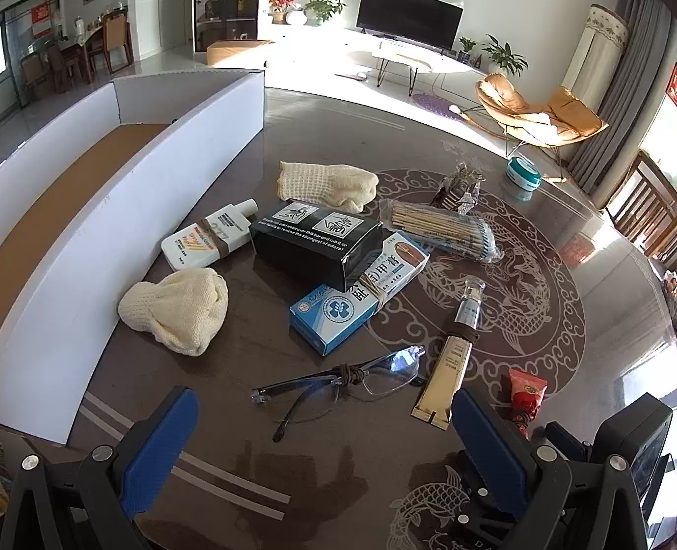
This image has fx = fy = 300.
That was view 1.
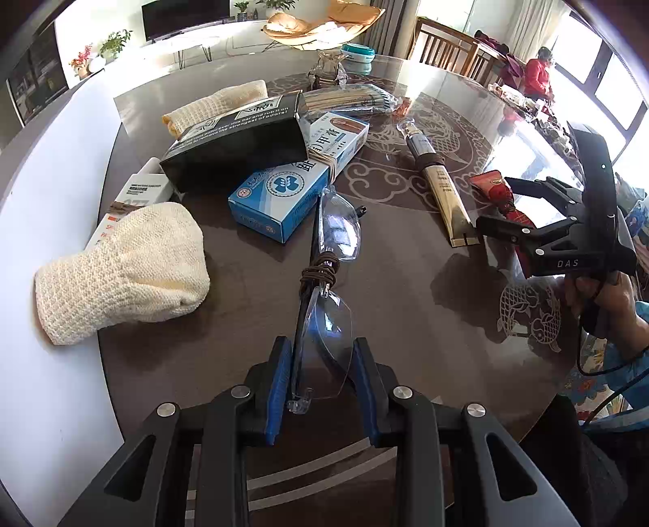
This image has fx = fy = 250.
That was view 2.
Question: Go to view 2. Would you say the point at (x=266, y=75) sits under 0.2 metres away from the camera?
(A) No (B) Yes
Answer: (A)

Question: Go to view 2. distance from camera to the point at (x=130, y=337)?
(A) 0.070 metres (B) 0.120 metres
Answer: (B)

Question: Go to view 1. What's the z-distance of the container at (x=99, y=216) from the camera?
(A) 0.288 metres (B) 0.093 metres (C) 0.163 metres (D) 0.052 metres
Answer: (C)

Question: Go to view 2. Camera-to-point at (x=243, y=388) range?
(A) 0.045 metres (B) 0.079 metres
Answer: (B)

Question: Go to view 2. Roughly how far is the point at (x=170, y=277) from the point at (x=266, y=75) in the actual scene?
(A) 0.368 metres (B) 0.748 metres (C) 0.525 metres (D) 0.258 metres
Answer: (A)

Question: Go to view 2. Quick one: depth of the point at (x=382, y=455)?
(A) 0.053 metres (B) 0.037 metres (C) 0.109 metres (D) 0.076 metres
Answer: (C)

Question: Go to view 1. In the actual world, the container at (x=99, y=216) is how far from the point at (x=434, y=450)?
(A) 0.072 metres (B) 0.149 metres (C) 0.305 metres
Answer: (C)

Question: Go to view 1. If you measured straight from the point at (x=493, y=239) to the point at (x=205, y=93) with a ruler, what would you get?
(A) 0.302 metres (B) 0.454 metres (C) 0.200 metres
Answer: (B)

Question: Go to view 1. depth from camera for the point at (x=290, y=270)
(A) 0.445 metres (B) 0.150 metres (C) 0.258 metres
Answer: (C)

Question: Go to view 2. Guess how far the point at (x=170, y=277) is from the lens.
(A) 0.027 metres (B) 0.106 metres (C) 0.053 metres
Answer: (B)

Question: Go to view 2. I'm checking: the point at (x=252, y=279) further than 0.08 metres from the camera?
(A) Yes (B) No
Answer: (A)

